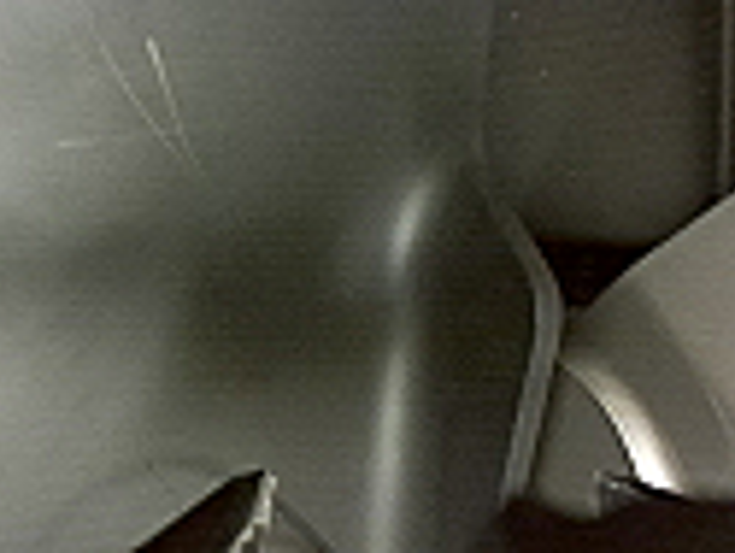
Checking: how far is the spot at pixel (x=320, y=155) from my camera right now in cm? Answer: About 17.1 cm from the camera.
Nearer to camera: the spot at pixel (x=326, y=79), or the spot at pixel (x=667, y=197)? Answer: The spot at pixel (x=326, y=79), it seems.
I'd like the distance from the camera to the spot at pixel (x=479, y=461). [cm] Answer: Roughly 18.4 cm.
Tell which is farther away: the spot at pixel (x=720, y=438) or the spot at pixel (x=208, y=450). Answer: The spot at pixel (x=208, y=450) is further.
Estimate how far from the lens the spot at pixel (x=338, y=267) is. [cm] Answer: About 17.9 cm.
